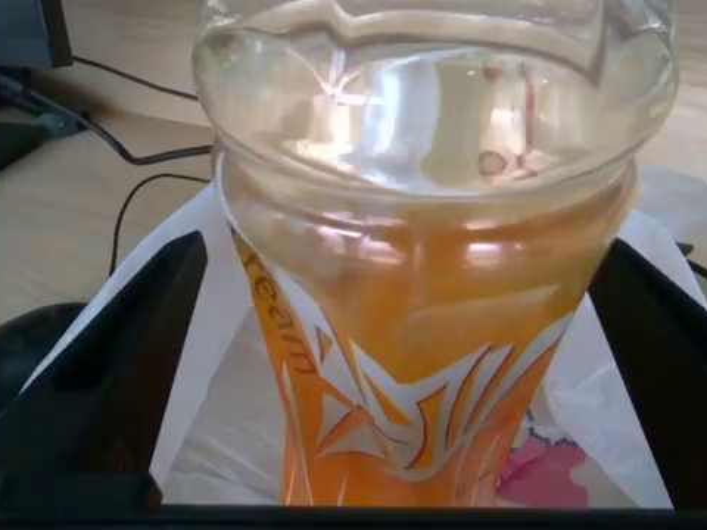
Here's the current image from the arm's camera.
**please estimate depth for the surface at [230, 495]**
About 17.6cm.

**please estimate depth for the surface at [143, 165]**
About 40.2cm.

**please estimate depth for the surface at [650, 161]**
About 33.2cm.

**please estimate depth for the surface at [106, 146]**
About 42.9cm.

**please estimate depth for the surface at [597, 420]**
About 19.6cm.

